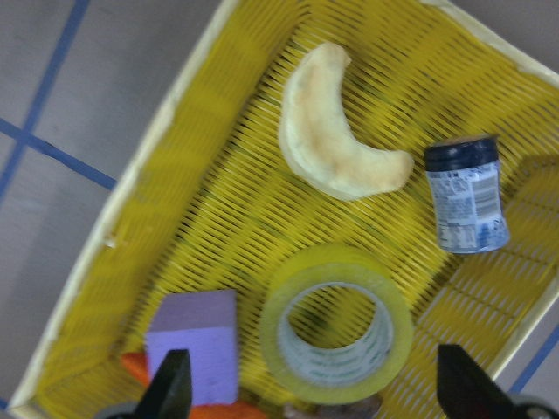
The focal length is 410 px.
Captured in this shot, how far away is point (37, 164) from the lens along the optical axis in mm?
330

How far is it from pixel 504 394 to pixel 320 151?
19.1 centimetres

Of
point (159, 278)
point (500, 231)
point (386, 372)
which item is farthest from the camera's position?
point (159, 278)

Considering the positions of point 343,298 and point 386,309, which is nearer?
point 386,309

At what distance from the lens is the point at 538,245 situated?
0.924 feet

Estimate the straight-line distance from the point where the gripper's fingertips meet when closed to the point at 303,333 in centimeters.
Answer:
19.1

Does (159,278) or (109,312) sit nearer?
(109,312)

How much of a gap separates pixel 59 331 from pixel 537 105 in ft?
1.18

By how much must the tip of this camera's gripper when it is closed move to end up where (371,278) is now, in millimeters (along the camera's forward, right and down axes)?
(122, 51, -10)

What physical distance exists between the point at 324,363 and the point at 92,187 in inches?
9.33

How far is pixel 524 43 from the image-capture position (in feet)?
0.99

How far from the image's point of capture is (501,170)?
0.32 m

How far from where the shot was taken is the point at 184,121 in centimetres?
26.8

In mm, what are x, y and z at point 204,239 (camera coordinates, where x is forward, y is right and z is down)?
(329, -61, 23)

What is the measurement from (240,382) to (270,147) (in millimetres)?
200

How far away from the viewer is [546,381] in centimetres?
35.2

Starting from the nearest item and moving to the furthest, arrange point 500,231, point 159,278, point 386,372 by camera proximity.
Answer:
point 500,231 → point 386,372 → point 159,278

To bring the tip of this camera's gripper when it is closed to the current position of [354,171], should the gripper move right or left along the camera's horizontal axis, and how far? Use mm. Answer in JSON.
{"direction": "right", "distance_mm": 39}

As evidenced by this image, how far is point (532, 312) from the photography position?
26.1 cm

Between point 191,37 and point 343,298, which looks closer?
point 191,37

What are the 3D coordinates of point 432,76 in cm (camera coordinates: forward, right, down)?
(29.8, 11.2, -9.9)

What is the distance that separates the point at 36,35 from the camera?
0.31m

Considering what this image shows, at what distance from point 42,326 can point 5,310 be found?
3.4 centimetres

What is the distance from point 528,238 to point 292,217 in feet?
0.57

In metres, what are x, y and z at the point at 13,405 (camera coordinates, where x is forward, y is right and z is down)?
(0.281, -0.187, 0.136)

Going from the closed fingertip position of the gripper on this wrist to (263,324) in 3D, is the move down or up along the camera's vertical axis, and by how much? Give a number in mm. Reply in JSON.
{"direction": "down", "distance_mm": 23}

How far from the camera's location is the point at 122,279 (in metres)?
0.30
